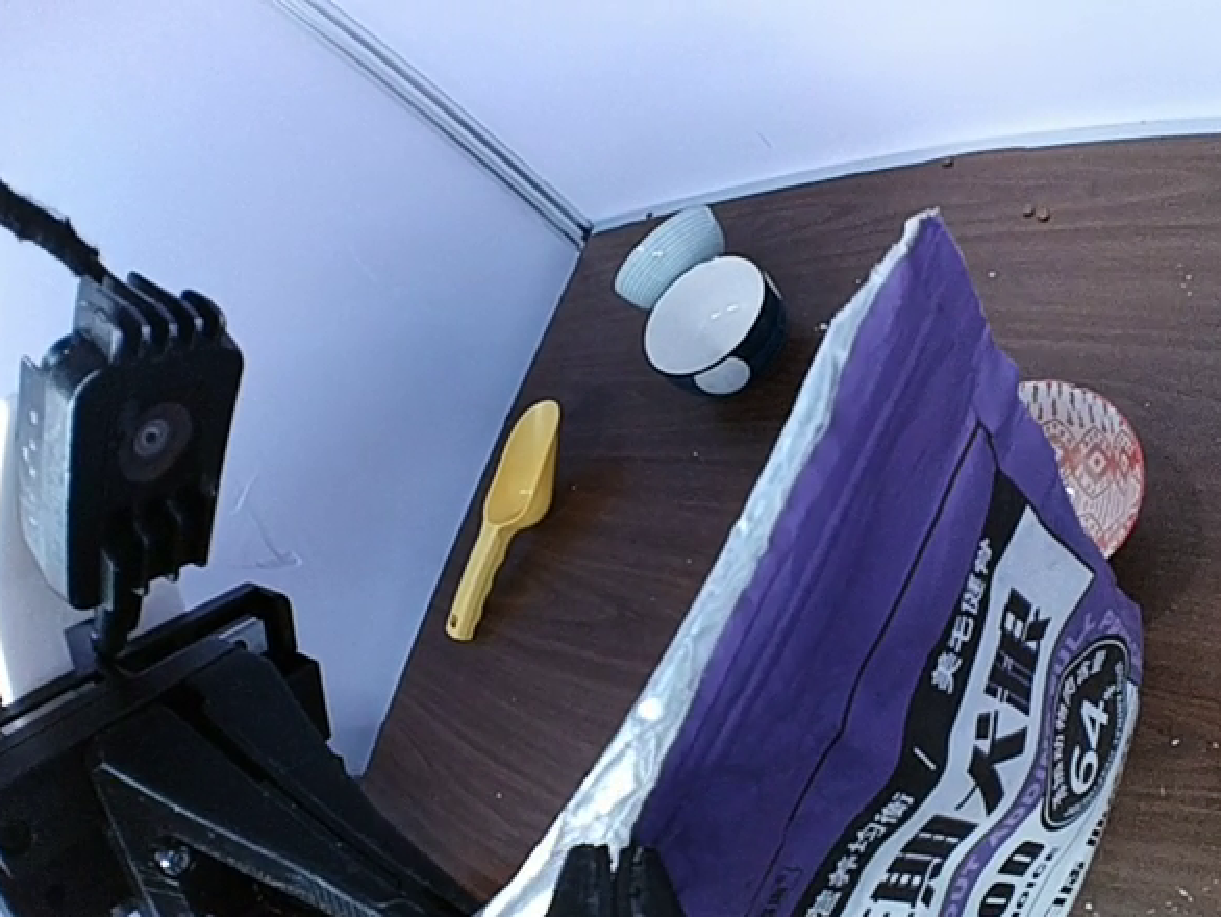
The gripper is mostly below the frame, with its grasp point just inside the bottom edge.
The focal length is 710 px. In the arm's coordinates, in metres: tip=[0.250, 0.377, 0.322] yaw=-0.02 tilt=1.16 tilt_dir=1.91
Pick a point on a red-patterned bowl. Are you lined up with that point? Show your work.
Red-patterned bowl: pixel (1101, 457)
Spot straight below the gripper: (1004, 868)
Gap right in the picture ≈ 0.112 m
Gap up in the picture ≈ 0.185 m
Picture right, in the arm's axes = (cos(yaw), sin(yaw)) = (cos(-0.02), sin(-0.02)) = (1.000, -0.020)
Picture up, in the arm's axes = (-sin(yaw), cos(yaw)) = (0.020, 1.000)
Move = gap right · picture right + gap up · picture up = 0.112 · (1.000, -0.020) + 0.185 · (0.020, 1.000) = (0.116, 0.183) m
New position = tip + move = (0.250, 0.377) + (0.116, 0.183) = (0.366, 0.560) m
Length of the move = √(0.116² + 0.183²) = 0.217 m
Lined up (within 0.02 m)? 0.217 ≥ 0.02, so no
